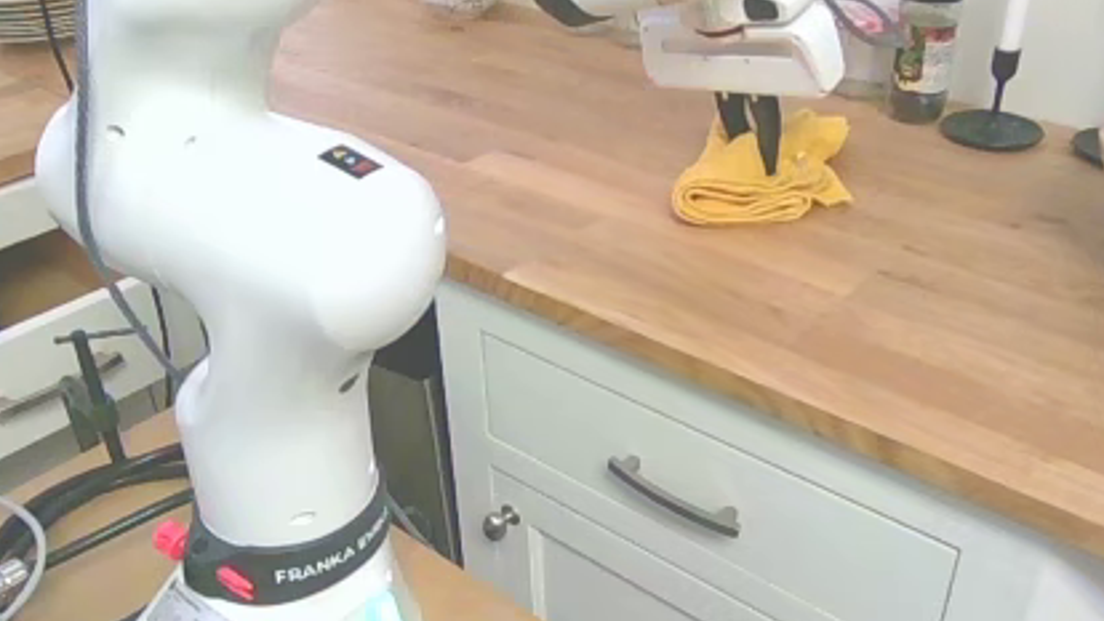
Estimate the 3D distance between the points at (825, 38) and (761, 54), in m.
0.060
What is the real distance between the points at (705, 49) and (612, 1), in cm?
16.7
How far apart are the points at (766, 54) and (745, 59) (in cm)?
2.4
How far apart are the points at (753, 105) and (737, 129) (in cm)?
3.8
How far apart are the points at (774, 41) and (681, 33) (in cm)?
9.7
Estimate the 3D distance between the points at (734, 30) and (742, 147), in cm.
13.6
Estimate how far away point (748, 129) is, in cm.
100.9
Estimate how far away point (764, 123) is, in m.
0.983
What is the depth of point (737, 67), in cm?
94.9
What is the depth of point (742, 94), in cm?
97.5
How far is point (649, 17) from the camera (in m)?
0.978
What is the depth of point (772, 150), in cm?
101.5
